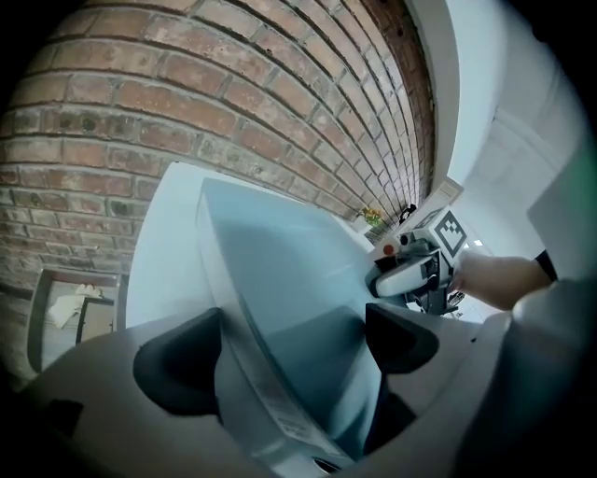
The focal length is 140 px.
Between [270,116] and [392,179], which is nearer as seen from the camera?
[270,116]

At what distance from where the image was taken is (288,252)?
0.096m

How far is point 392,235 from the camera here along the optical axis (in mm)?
310

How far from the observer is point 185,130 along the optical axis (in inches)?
6.83

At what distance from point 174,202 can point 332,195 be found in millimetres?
472

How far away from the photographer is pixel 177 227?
0.414 feet

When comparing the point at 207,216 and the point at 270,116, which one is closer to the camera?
the point at 207,216

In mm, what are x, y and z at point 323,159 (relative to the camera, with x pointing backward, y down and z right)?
(-361, -226, 81)

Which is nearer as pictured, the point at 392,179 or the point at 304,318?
the point at 304,318

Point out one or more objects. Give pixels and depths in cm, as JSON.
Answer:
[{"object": "box", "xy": [281, 253], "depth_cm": 9.2}]

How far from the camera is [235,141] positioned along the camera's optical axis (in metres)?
0.235

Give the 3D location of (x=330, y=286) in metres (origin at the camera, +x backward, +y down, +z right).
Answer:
(-0.096, 0.033, 0.026)

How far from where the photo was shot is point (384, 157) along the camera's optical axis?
456mm

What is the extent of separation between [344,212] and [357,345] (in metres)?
0.615

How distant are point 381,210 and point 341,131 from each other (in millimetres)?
670

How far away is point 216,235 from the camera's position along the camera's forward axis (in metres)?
0.073

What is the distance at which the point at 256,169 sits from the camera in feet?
0.991

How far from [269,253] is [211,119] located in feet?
0.909
